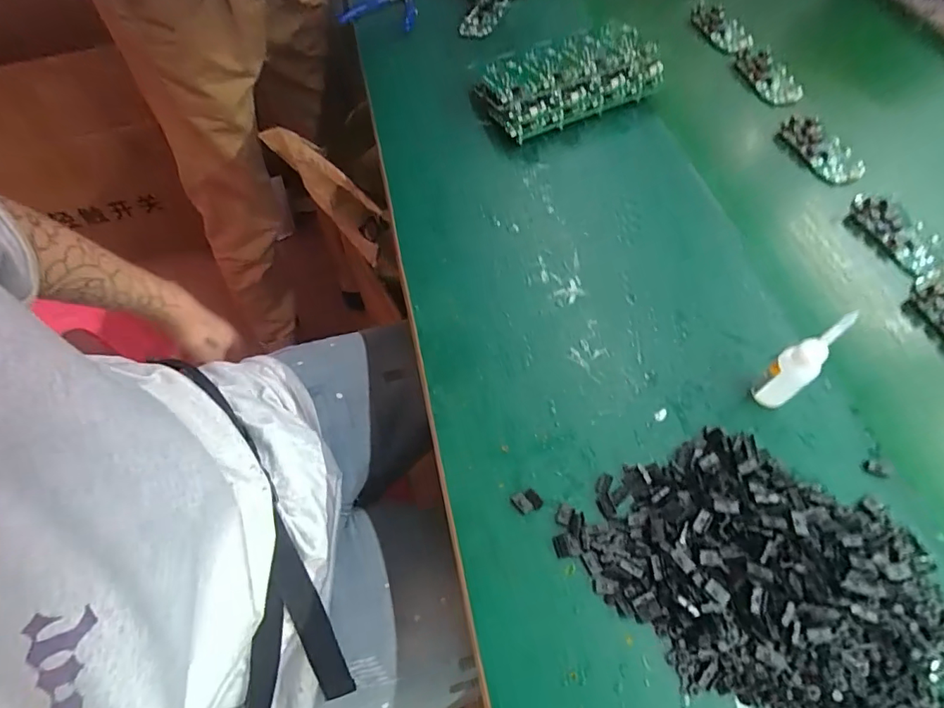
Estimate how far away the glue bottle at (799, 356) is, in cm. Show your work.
Edges: (760, 406), (855, 311)
Physical size ~ 8.7 cm
Size in the image = sqrt((855 - 760)**2 + (406 - 311)**2) = 134 px
Focal length ~ 500 px
Depth = focal length * physical size / size in the image = 500 * 8.7 / 134 = 32.5 cm
